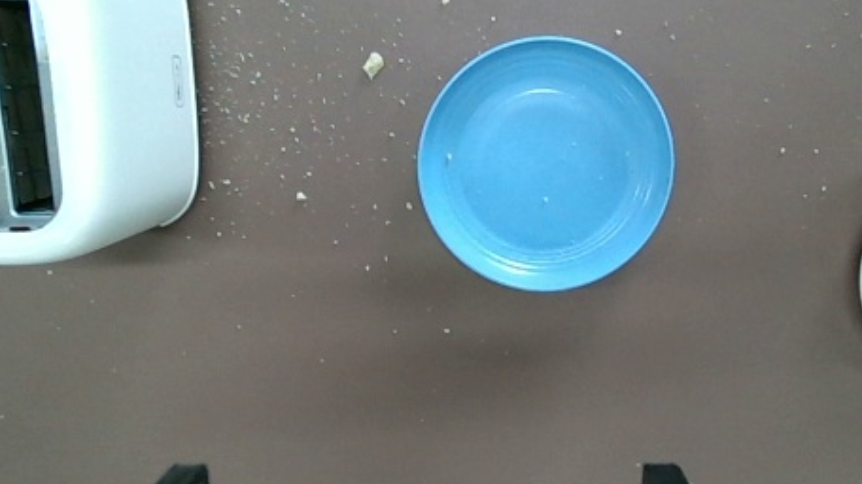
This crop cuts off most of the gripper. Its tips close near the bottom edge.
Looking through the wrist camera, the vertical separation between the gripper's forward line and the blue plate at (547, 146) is 70 mm up.
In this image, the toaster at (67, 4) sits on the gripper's left.
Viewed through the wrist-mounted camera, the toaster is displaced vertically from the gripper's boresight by 154 mm up.
